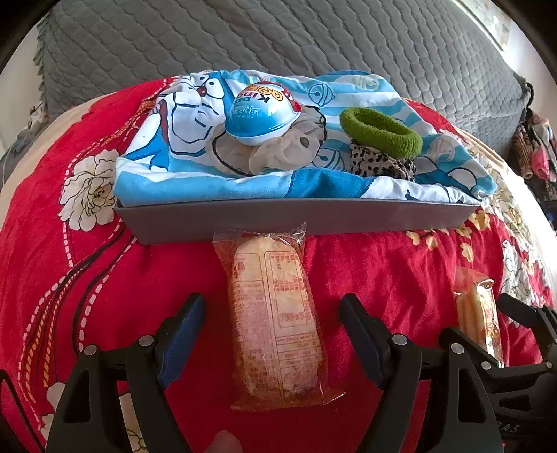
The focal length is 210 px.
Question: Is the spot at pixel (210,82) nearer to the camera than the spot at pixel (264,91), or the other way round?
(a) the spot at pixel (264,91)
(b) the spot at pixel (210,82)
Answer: (a) the spot at pixel (264,91)

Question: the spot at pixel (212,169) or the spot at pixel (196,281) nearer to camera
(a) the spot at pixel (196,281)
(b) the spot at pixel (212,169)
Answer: (a) the spot at pixel (196,281)

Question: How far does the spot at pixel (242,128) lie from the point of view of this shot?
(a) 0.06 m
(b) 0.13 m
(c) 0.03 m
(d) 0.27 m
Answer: (b) 0.13 m

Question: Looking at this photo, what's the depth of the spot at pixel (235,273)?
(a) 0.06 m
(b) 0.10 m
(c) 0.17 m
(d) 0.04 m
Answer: (b) 0.10 m

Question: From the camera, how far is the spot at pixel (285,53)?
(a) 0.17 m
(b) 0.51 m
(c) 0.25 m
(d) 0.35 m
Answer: (d) 0.35 m

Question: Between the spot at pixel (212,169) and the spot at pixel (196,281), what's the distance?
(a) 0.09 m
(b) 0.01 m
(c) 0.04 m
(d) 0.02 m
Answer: (a) 0.09 m

